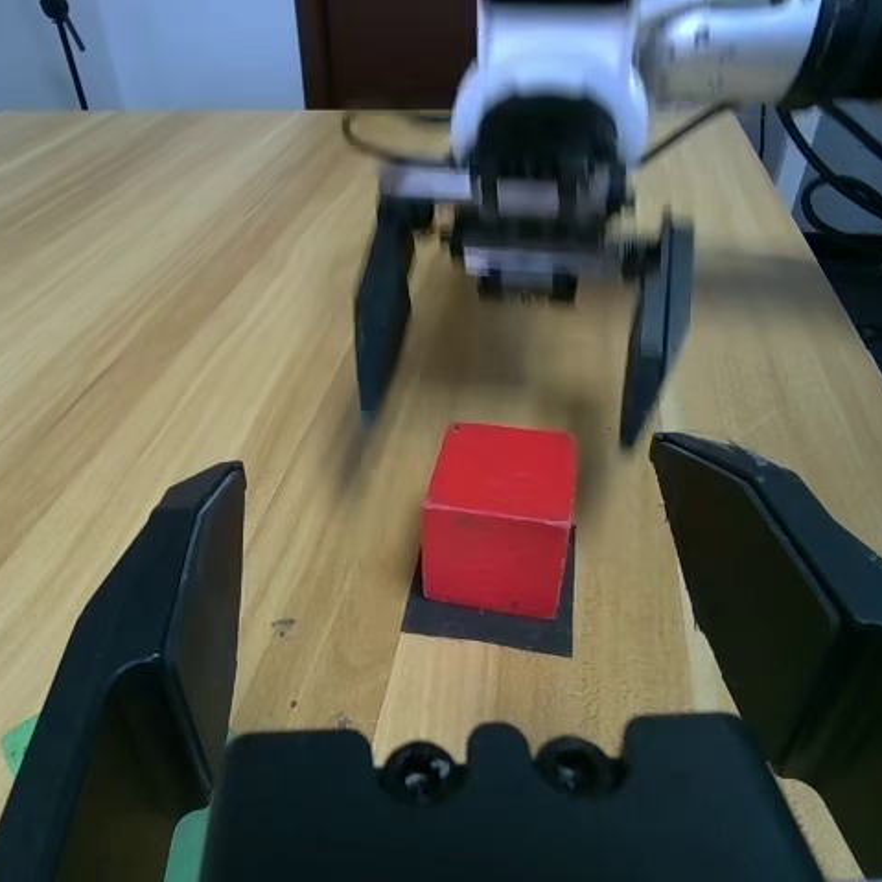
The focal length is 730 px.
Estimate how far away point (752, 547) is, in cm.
9.7
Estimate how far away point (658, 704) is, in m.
0.198
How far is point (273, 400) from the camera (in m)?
0.317
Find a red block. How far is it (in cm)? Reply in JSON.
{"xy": [498, 509], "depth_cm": 20.2}
